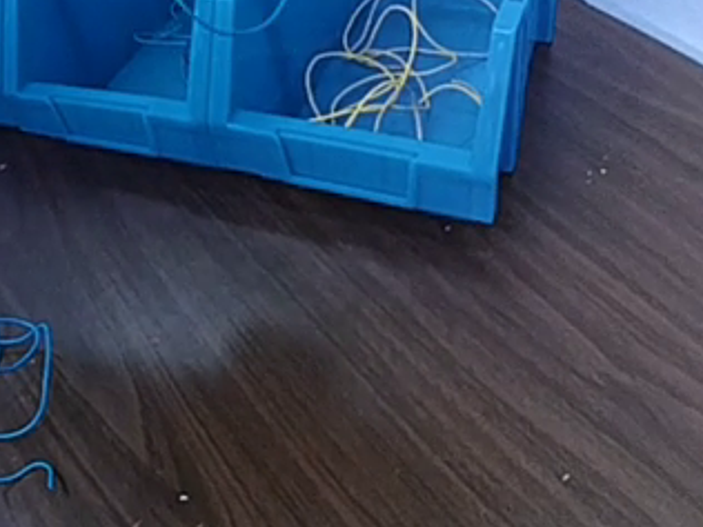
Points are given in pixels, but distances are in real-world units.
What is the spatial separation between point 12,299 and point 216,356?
131 mm

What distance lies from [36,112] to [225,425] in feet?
0.783

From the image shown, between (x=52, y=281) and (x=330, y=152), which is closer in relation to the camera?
(x=330, y=152)

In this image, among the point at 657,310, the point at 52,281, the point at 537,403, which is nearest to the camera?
the point at 537,403

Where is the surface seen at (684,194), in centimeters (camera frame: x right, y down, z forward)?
(18.8, -3.8, 39.8)

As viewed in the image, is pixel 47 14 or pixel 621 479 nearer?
pixel 621 479

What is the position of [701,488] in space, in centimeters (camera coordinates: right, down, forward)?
(15.1, 9.5, 29.0)

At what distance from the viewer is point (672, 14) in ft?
1.681

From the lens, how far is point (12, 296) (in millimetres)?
391

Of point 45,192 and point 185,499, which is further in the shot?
point 45,192

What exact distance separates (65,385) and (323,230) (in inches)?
6.18

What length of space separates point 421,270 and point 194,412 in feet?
0.433

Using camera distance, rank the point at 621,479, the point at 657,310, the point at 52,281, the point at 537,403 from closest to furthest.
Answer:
the point at 621,479, the point at 537,403, the point at 657,310, the point at 52,281

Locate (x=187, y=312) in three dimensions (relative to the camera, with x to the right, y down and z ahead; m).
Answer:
(-0.082, 0.025, 0.374)

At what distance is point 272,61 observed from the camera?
0.415m

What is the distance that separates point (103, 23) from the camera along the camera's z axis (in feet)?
1.605

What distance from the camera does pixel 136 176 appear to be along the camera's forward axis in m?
0.446

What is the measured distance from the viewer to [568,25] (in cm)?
51.1

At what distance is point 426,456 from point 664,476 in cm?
10.4

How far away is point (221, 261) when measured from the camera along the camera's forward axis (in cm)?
39.5

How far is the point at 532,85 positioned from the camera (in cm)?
46.9

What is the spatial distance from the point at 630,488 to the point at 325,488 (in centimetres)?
12.9

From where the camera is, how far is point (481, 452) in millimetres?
313
